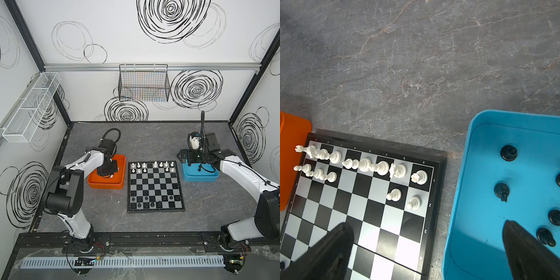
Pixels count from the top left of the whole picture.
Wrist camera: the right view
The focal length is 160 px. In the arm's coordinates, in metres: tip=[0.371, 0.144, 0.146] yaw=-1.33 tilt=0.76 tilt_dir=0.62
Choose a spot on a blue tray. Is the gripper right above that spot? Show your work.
Blue tray: pixel (475, 170)
Where the gripper would land: (456, 200)
Gap right in the picture ~ 0.028 m
Gap up in the picture ~ 0.037 m
Picture right, in the arm's axes = (cos(yaw), sin(yaw)) = (cos(-1.33), sin(-1.33)) = (0.238, -0.971)
Picture up, in the arm's axes = (-sin(yaw), cos(yaw)) = (0.971, 0.238)
Move = gap right * picture right + gap up * picture up = 0.028 * (0.238, -0.971) + 0.037 * (0.971, 0.238) = (0.043, -0.018) m
New position = tip + move = (0.371, 0.144) + (0.043, -0.018) = (0.414, 0.126) m
Distance to move = sqrt(0.043**2 + (-0.018)**2) = 0.047 m
Lined up (within 0.02 m)? 0.047 >= 0.02, so no
